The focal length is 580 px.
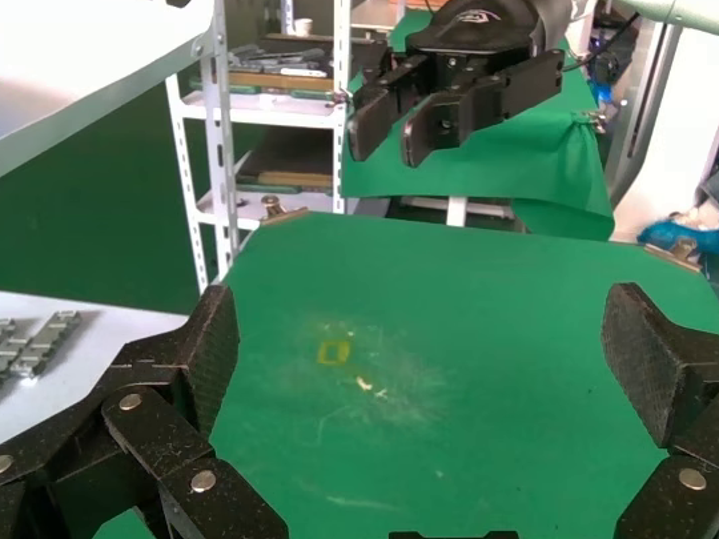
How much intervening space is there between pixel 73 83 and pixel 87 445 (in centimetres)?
42.3

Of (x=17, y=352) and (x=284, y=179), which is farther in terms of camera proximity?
(x=284, y=179)

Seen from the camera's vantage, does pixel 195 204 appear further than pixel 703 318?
Yes

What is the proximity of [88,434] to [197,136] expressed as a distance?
2.795 meters

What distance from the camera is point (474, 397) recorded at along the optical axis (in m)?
0.541

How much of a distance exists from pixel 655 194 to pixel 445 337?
5.134 feet

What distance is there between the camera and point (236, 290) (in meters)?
0.658

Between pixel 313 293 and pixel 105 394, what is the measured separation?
54.7 cm

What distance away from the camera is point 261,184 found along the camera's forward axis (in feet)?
5.514

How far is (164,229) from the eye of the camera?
7.268ft

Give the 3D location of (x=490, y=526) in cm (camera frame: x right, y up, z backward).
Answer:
(10.0, -19.5, -43.6)

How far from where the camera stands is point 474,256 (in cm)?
73.3

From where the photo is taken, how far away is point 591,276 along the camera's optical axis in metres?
0.708

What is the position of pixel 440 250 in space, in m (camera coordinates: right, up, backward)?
(0.104, 0.024, -0.741)

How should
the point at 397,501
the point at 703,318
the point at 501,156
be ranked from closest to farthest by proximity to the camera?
the point at 397,501 → the point at 703,318 → the point at 501,156

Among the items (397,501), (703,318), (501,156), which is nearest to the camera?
(397,501)

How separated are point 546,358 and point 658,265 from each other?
0.261 metres

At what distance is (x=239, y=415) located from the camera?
0.516 m

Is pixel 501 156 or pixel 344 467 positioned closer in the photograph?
pixel 344 467

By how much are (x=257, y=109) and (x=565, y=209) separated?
777 mm

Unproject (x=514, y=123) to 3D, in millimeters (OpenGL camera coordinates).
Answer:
(340, 320, -1249)

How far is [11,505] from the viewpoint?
87 millimetres

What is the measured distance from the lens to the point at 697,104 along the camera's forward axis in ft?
5.524
